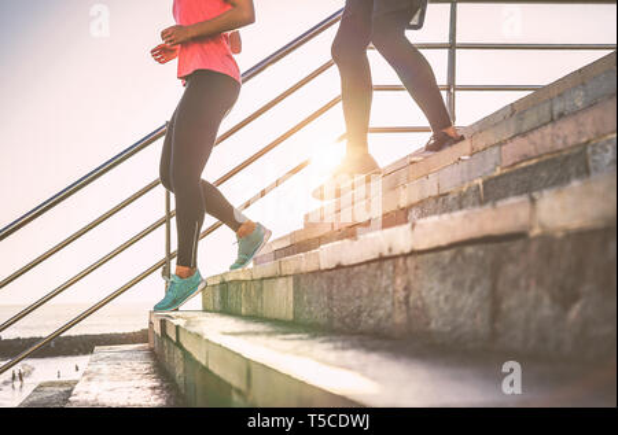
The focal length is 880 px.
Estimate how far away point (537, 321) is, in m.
2.025
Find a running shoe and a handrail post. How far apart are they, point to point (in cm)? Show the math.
Running shoe: pixel (346, 174), depth ≈ 372.2 cm
Handrail post: pixel (168, 238), depth ≈ 425.2 cm
Difference in the image plane ≈ 88.3 cm
Depth difference = 425.2 − 372.2 = 53.0 cm
Distance = √(difference in the image plane² + depth difference²) = √(88.3² + 53.0²) = 103.0 cm
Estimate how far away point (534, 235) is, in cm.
202.8
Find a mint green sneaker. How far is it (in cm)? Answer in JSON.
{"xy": [180, 291], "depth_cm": 334.1}
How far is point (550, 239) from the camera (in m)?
2.001
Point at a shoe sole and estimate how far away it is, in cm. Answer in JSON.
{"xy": [187, 299], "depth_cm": 337.7}
